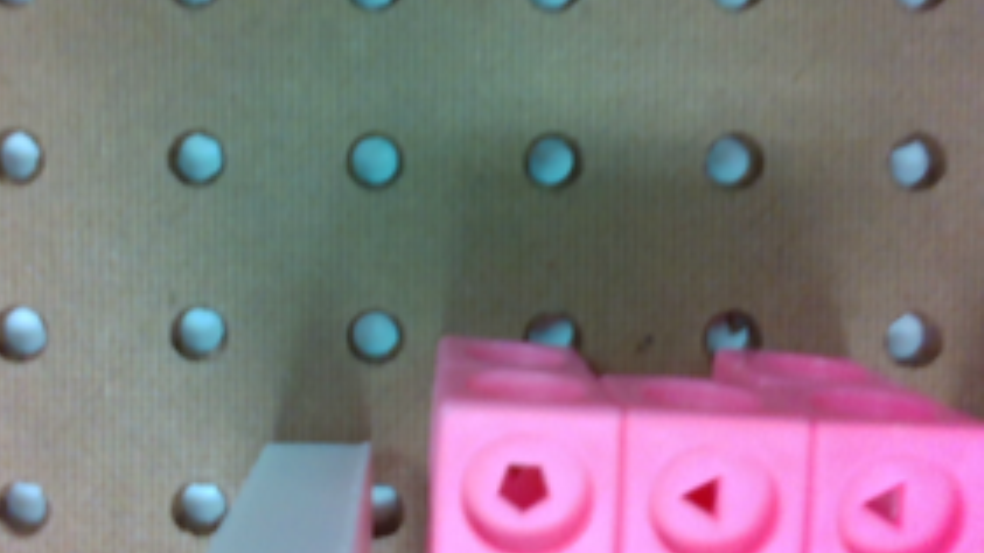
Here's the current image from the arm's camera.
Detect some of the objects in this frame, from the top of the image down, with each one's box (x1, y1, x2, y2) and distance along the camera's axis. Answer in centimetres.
- pink plastic cube block: [438, 336, 592, 374]; 14.4 cm
- pink plastic cube block: [711, 350, 889, 388]; 14.0 cm

